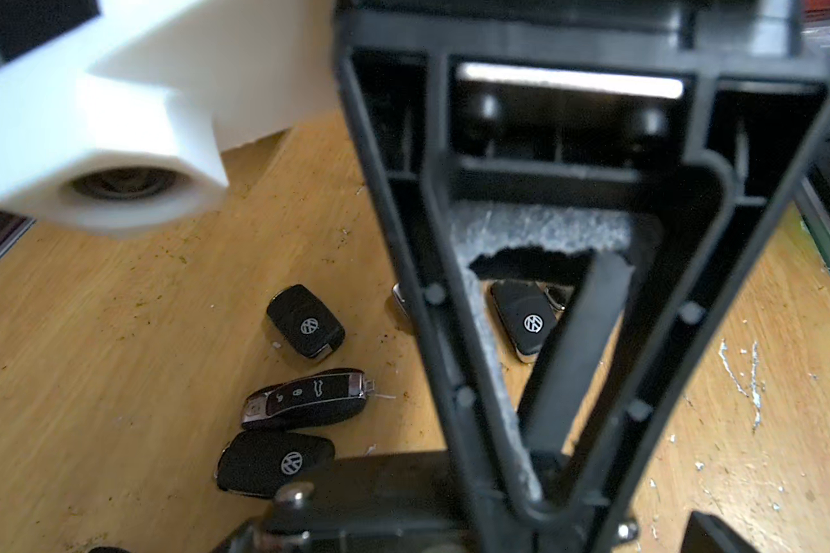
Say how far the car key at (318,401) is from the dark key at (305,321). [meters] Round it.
0.06 meters.
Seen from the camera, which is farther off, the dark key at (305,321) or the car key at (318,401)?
The dark key.
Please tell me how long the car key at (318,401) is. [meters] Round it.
0.08 meters.
